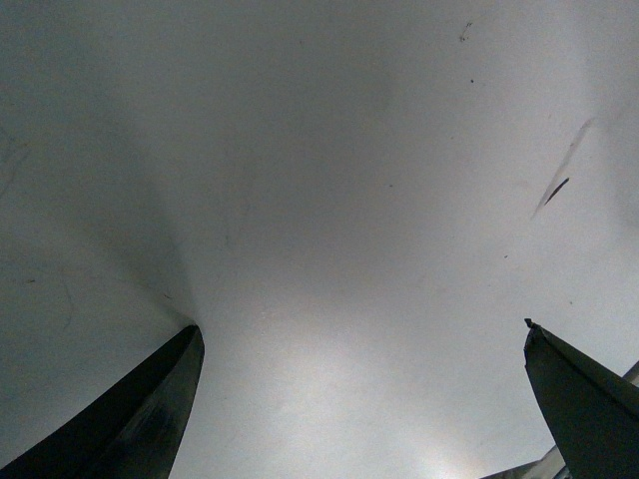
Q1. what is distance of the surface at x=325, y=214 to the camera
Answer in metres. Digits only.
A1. 0.099

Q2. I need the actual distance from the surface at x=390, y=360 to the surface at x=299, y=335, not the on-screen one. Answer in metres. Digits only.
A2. 0.056

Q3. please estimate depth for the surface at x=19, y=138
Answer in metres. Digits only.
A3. 0.061

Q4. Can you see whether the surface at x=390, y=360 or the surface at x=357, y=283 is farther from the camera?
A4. surface at x=390, y=360

